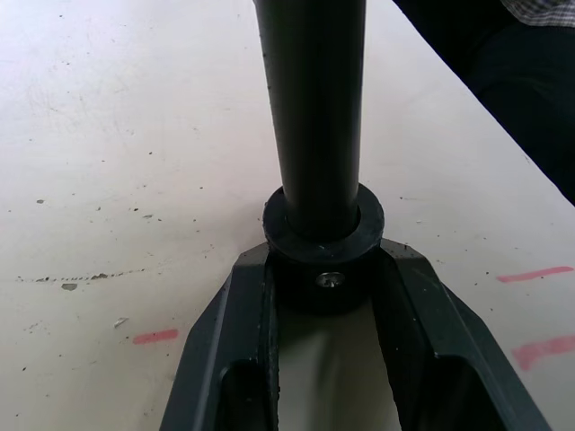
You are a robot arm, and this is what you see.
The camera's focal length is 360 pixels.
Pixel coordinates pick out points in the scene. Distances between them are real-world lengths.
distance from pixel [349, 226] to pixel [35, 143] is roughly 0.134 meters
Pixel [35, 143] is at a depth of 0.139 meters.
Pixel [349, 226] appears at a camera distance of 0.078 meters.
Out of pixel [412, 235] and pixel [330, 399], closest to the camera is pixel [330, 399].
